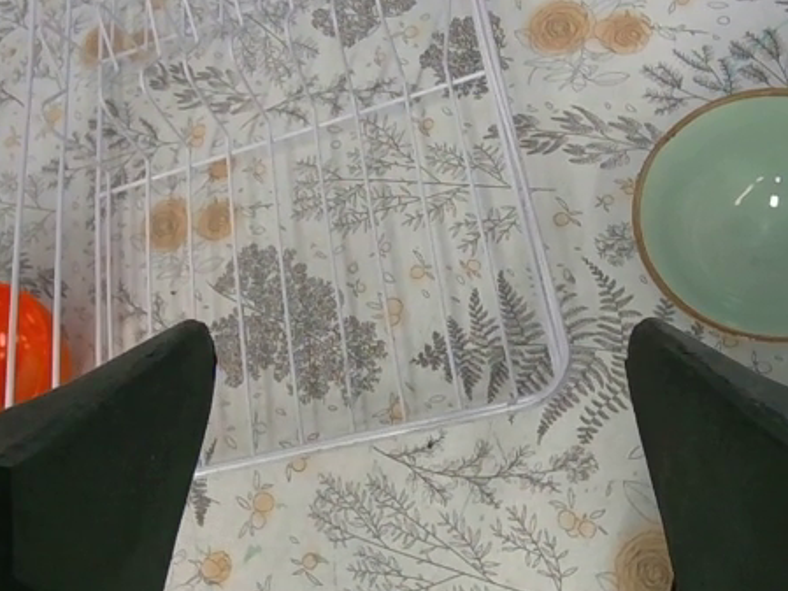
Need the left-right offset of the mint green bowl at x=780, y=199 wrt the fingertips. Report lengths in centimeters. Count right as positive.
+17.7
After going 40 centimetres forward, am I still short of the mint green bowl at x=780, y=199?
No.
